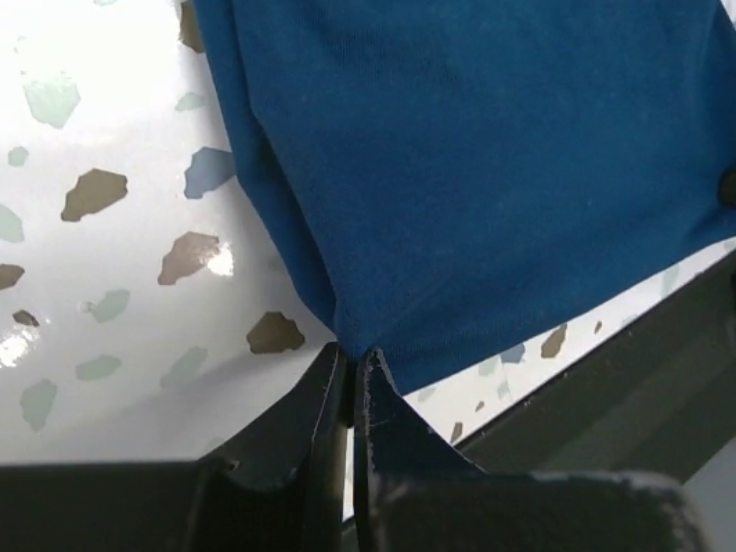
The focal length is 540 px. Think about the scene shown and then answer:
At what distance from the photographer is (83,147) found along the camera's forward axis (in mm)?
146

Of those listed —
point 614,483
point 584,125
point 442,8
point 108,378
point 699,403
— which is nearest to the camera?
point 614,483

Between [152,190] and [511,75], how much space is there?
0.130 metres

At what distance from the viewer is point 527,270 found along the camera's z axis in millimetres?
198

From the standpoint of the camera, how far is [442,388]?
217 mm

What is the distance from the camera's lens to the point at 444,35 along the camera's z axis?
0.179 meters

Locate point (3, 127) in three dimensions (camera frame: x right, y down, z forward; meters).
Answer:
(-0.092, -0.037, 0.137)

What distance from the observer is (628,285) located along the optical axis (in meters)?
0.232

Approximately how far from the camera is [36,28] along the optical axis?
137mm

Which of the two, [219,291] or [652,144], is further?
[652,144]

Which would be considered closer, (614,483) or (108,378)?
(614,483)

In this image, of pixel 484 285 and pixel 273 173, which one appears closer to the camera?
pixel 273 173

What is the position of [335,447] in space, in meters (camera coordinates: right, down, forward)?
(-0.005, 0.028, 0.087)

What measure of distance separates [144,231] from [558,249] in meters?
0.147

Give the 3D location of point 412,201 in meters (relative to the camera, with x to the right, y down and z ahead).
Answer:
(0.015, -0.024, 0.176)

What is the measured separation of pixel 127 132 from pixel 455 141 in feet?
0.339

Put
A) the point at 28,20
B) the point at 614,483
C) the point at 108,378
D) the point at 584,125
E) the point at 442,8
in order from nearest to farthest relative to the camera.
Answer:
1. the point at 614,483
2. the point at 28,20
3. the point at 108,378
4. the point at 442,8
5. the point at 584,125

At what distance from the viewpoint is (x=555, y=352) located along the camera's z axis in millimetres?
245

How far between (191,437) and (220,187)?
0.079m

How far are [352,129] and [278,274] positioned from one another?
52 mm

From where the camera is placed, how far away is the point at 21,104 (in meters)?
0.138

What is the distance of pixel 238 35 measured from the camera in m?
0.153

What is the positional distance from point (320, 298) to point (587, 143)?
0.129 meters
